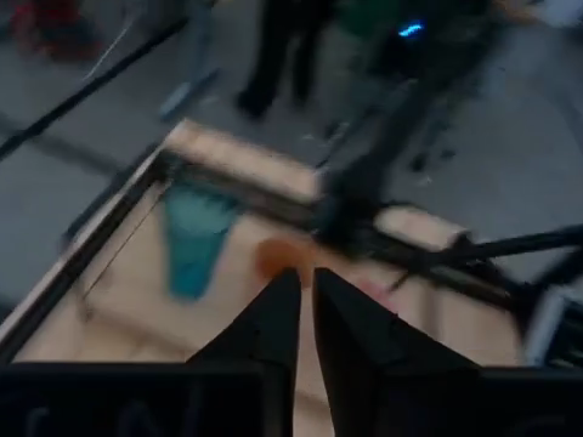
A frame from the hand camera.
Of the surface at [560, 63] and the surface at [474, 194], the more distant from the viewpoint is the surface at [560, 63].
As the crow flies, the surface at [79, 159] to the surface at [324, 312] is 2.0 meters.
As far as I can tell, the surface at [79, 159] is 1.8 meters from the camera.
The photo places the surface at [324, 312] at a depth of 0.1 meters.
The surface at [537, 197] is farther from the camera than the surface at [469, 216] by 0.3 meters.
The surface at [536, 103] is at a depth of 3.7 meters.
From the surface at [536, 103] to the surface at [537, 197] it is 1.5 meters.
